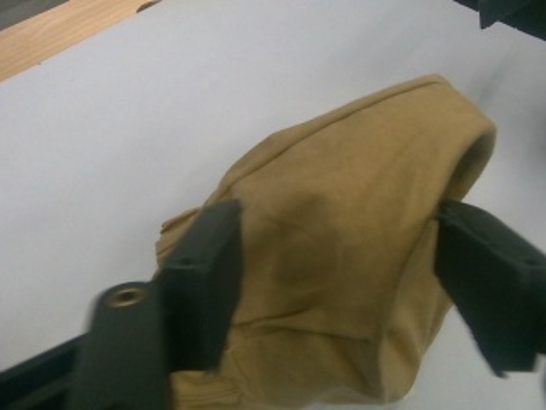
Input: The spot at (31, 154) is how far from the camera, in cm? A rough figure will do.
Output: 30 cm
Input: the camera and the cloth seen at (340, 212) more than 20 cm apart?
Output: no
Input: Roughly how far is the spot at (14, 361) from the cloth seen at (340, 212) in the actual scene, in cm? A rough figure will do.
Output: 22 cm
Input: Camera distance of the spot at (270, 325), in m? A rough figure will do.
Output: 0.12 m
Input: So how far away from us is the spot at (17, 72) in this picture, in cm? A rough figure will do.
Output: 37 cm
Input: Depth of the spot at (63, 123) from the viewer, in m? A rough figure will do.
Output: 0.31 m
